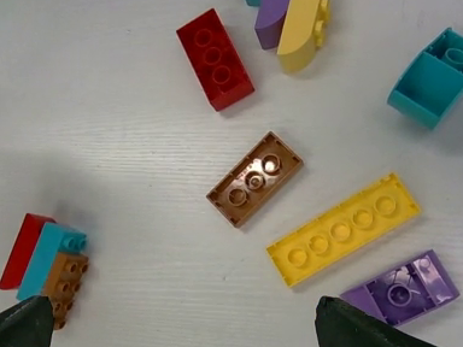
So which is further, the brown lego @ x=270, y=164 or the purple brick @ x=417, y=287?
The brown lego.

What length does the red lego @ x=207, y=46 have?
About 0.066 m.

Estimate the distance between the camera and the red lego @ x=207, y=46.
About 0.333 m.

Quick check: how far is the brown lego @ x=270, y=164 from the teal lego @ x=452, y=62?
About 0.121 m.

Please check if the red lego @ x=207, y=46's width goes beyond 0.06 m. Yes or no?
No.

